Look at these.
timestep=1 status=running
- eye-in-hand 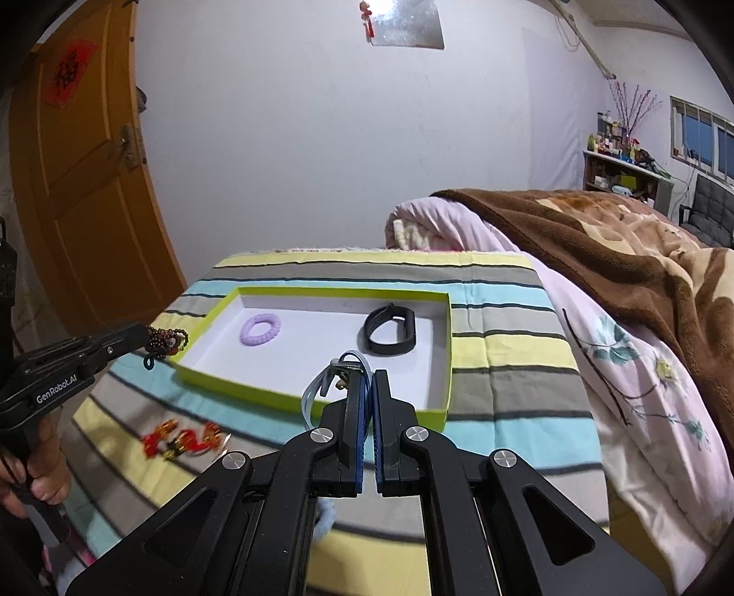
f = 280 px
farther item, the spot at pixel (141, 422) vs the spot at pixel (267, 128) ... spot at pixel (267, 128)
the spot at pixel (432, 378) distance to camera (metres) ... 0.243
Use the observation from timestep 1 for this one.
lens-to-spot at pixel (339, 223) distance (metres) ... 1.369
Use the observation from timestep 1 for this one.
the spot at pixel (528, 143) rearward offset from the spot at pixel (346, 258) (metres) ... 0.874
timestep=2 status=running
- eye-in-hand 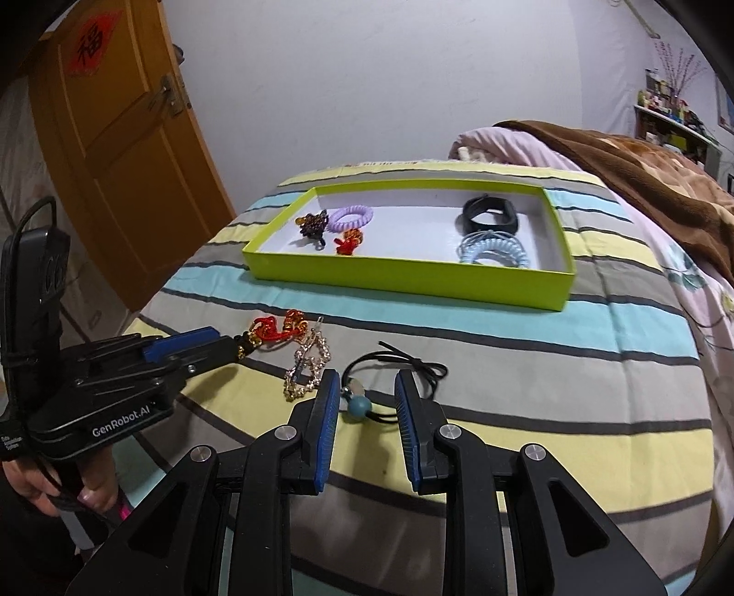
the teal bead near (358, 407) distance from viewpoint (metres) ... 0.141
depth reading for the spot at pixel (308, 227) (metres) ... 0.281
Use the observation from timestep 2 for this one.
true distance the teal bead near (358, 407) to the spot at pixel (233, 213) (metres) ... 1.095
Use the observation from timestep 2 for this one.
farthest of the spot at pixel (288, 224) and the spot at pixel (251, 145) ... spot at pixel (251, 145)
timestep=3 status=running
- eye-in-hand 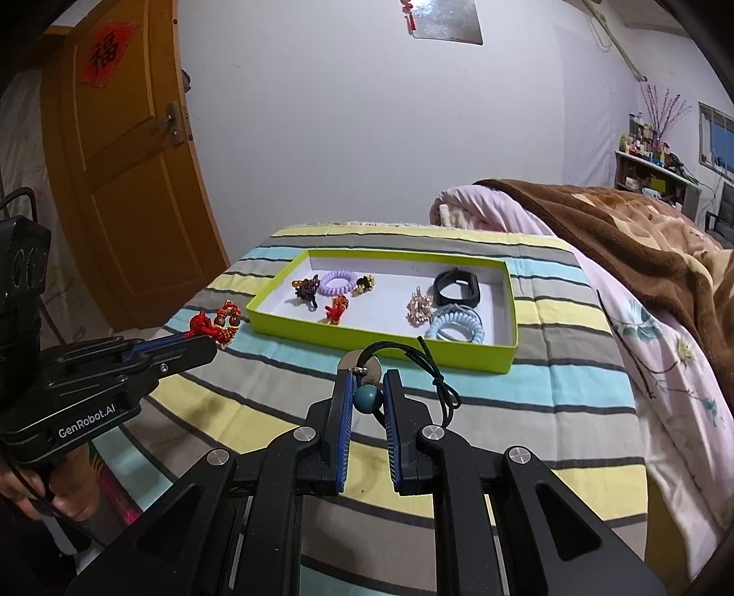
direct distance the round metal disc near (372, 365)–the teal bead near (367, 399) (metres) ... 0.023
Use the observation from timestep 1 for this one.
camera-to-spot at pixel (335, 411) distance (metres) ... 0.094
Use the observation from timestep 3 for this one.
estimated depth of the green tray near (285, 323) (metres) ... 0.282
